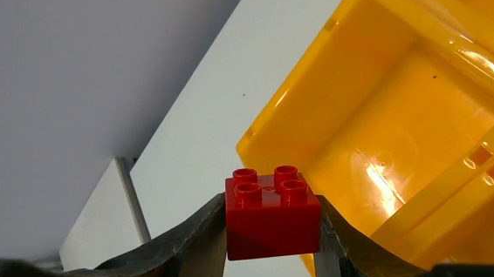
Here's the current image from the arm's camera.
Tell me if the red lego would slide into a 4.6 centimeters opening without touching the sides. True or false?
True.
